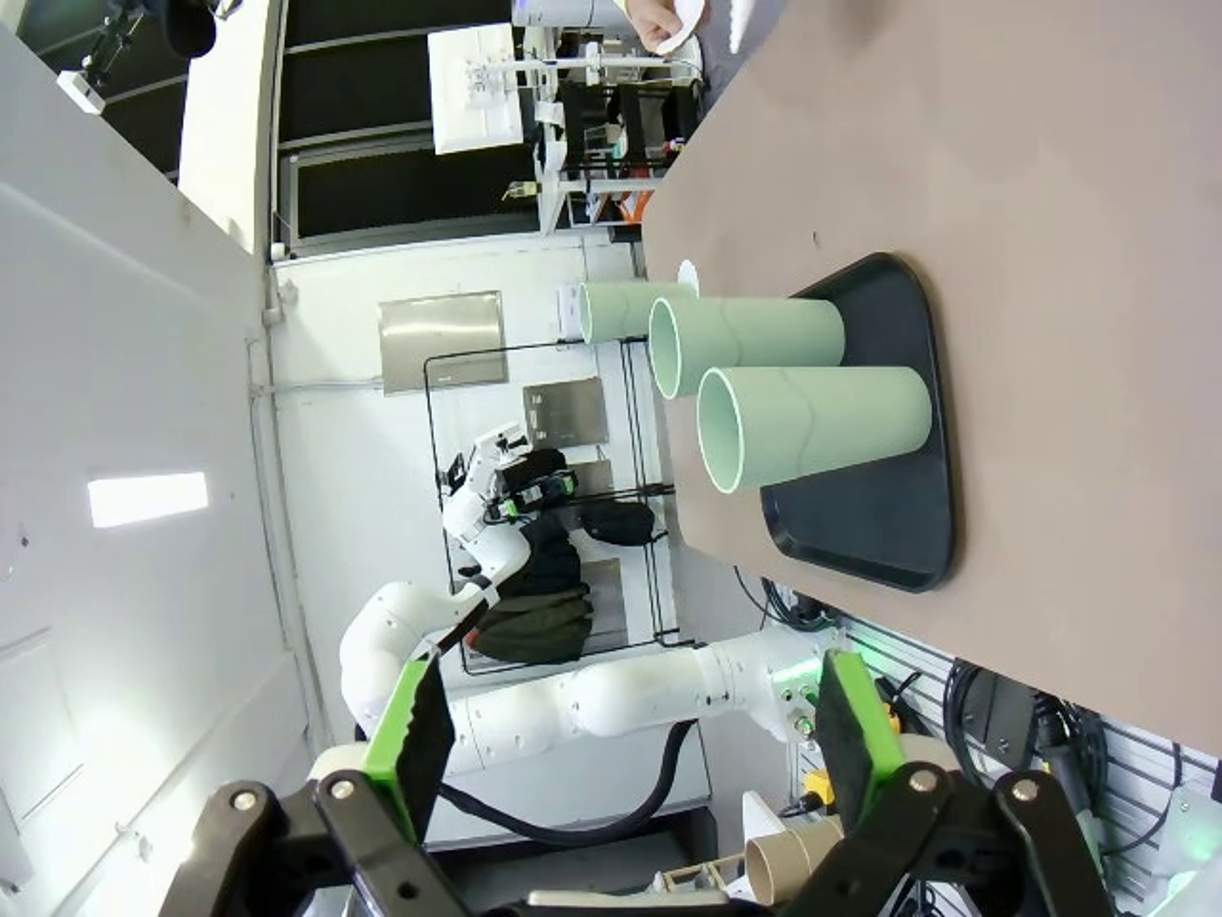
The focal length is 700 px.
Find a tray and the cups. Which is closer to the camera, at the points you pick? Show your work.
Tray: at (879, 518), depth: about 56.6 cm
Cups: at (812, 426), depth: about 44.3 cm
Comparison: 44.3 < 56.6
Closer: cups
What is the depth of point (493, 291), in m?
4.186
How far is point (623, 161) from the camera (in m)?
2.905
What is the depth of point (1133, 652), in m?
0.302
